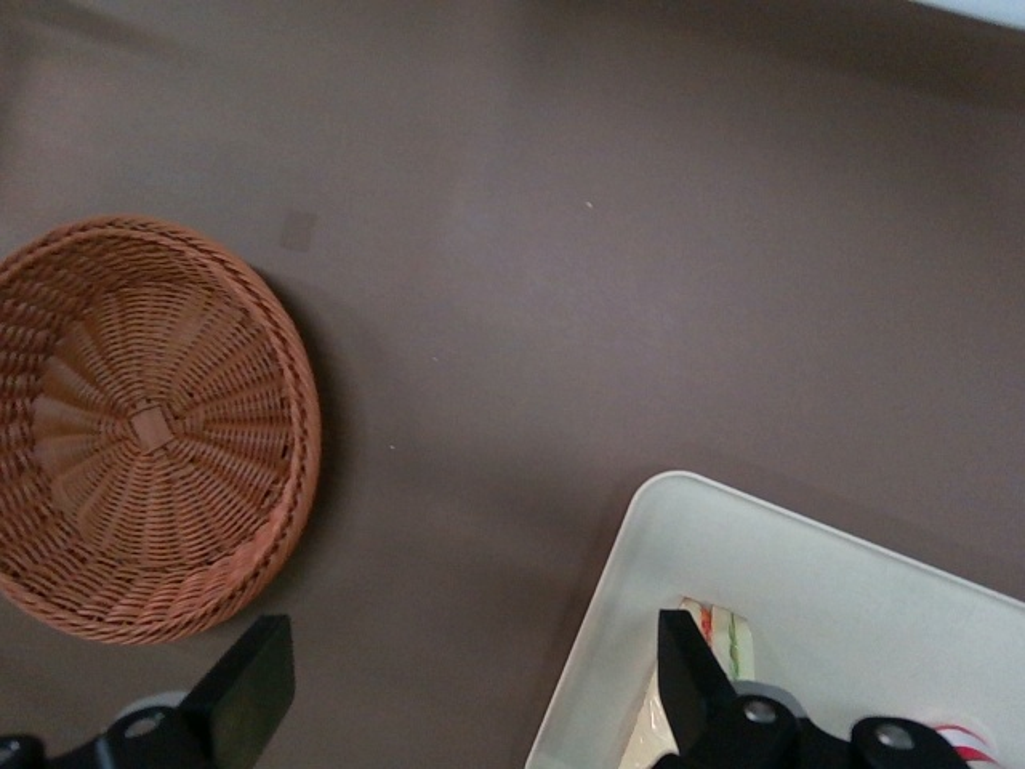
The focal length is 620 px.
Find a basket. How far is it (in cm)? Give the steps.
Location: (154, 425)
Opposite edges: (160, 221), (160, 641)
Apparent size = 641 - 221 = 420 px
Actual size ≈ 28.5 cm
Distance = focal length · actual size / apparent size = 620 · 28.5 / 420 = 42.1 cm
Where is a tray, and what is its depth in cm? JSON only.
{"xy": [833, 577], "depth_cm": 41.4}
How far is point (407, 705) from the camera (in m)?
0.46
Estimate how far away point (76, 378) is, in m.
0.47
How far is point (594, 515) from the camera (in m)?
0.44
